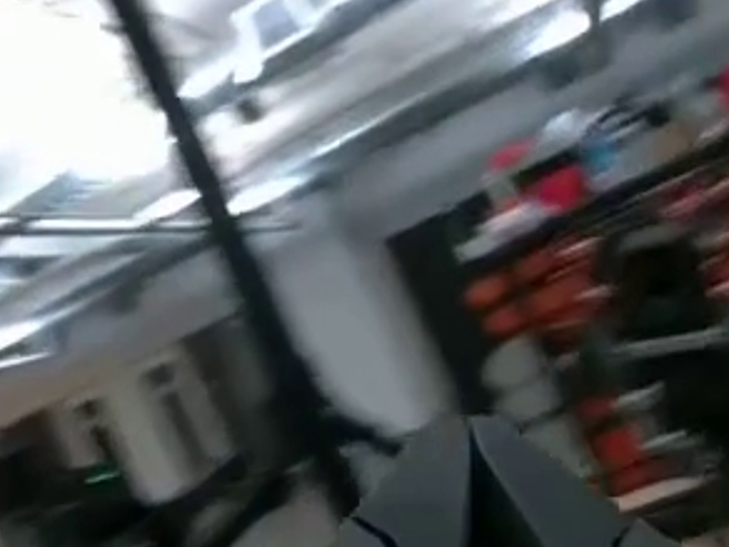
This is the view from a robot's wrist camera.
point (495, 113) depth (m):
4.73
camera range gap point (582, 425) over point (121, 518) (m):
1.79
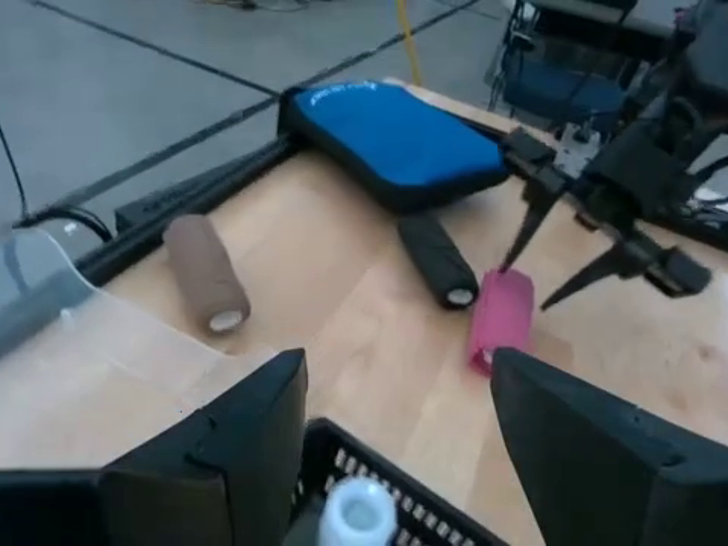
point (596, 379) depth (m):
0.39
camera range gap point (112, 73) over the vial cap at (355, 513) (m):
2.42
